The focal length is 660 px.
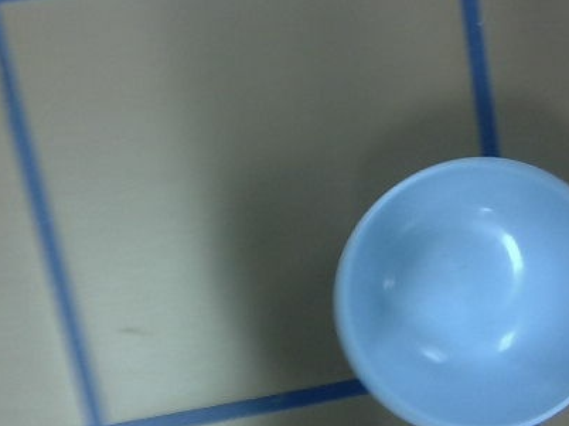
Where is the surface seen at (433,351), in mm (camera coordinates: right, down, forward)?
(82, 76, 358)

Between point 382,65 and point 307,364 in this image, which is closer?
point 382,65

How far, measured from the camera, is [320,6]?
33.0 centimetres

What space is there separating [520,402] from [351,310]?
0.324 feet

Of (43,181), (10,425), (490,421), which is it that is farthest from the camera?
(10,425)

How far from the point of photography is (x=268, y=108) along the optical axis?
1.118ft

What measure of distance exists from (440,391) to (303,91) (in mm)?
172

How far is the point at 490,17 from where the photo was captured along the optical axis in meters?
0.329

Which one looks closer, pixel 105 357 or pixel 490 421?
pixel 490 421

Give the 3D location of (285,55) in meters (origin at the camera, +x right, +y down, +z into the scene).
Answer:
(0.001, -0.079, 0.336)

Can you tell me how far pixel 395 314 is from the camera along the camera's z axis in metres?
0.355

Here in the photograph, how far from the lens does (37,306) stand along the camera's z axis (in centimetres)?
36.3

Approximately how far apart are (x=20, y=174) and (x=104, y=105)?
0.185ft

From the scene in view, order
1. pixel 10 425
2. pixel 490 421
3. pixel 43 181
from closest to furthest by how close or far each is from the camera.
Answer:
pixel 490 421 → pixel 43 181 → pixel 10 425

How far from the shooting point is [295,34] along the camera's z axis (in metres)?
0.333

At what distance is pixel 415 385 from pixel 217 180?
0.150 meters

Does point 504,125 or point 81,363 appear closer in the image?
point 504,125

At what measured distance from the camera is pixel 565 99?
1.099 ft

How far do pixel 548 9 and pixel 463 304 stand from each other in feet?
0.525

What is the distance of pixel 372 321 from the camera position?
1.149 ft

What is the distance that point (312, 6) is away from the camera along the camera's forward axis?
33.0 cm

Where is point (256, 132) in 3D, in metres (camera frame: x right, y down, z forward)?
(-0.014, -0.041, 0.343)

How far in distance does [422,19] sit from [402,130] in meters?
0.057
